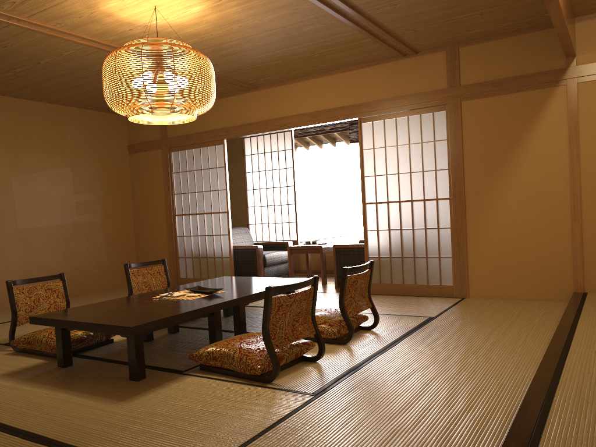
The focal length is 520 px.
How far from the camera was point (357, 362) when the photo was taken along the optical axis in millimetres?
3186

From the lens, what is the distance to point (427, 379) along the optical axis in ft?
9.15

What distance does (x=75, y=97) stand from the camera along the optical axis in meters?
6.32

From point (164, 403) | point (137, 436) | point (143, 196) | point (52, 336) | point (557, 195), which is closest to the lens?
point (137, 436)

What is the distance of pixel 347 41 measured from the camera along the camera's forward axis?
4.77 meters

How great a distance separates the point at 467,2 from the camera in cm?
402

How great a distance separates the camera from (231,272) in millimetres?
6732

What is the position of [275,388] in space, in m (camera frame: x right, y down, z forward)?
(-0.12, 0.84, 2.79)

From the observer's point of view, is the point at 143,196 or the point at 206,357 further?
the point at 143,196

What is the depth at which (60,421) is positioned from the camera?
2.49 meters

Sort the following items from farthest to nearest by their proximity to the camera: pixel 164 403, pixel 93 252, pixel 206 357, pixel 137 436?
pixel 93 252 > pixel 206 357 > pixel 164 403 > pixel 137 436

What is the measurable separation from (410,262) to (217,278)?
3836 mm

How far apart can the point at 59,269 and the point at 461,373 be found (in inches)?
215

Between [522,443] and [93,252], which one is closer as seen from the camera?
[522,443]

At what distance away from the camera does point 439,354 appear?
128 inches

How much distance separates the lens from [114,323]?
300cm

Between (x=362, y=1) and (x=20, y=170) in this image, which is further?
(x=20, y=170)

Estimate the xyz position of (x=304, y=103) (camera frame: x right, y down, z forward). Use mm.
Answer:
(71, -1506, 5981)

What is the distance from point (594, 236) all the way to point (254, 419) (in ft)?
11.9

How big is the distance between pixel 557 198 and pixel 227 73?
140 inches

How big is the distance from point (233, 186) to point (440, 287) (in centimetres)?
452

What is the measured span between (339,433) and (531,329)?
2.20m

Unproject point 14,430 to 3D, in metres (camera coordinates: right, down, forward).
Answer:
(-1.32, 0.92, 2.41)
